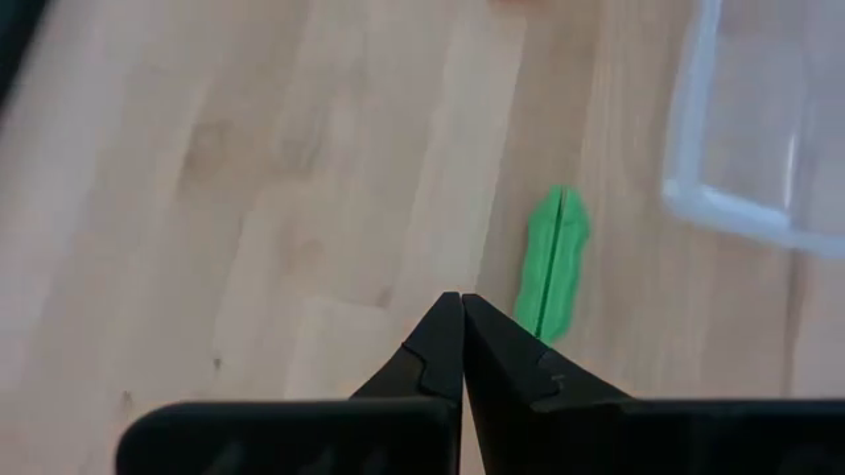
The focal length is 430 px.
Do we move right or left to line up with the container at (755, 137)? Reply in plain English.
My answer: right.
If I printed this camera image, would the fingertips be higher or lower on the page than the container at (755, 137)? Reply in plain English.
The fingertips are lower in the camera image.
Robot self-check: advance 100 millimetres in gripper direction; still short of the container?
yes
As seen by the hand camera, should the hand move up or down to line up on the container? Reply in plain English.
Go up.
